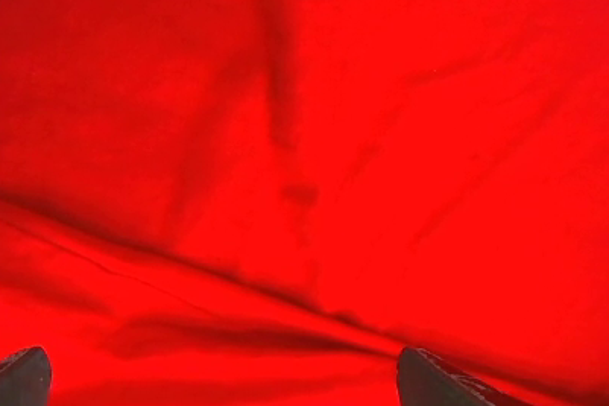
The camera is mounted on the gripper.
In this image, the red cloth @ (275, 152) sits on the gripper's right.
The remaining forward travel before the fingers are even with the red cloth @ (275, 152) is 0.089 metres.
